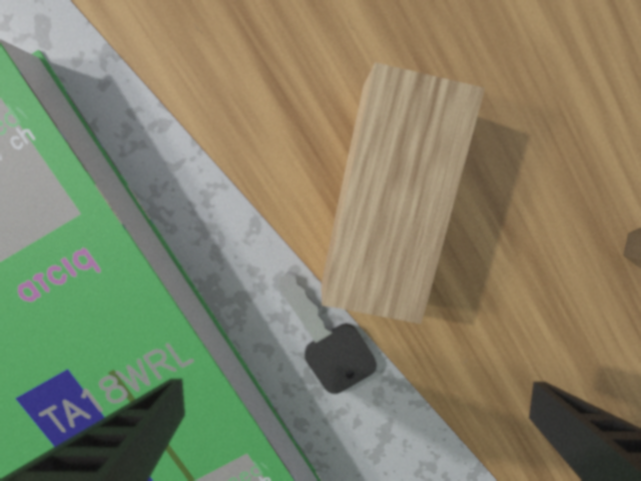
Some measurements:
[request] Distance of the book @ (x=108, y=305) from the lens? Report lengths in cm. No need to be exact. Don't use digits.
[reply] Ten centimetres.
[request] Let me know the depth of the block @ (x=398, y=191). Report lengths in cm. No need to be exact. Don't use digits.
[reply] Ten centimetres.
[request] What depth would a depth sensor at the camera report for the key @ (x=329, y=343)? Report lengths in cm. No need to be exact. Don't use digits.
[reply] Twelve centimetres.
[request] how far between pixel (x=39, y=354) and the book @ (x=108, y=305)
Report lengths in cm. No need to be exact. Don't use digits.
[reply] Three centimetres.
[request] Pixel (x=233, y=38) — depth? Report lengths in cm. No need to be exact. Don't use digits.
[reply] Eleven centimetres.
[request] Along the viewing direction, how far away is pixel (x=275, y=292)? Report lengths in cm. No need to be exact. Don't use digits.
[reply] Twelve centimetres.
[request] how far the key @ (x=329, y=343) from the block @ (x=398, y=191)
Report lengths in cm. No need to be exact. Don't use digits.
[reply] Seven centimetres.
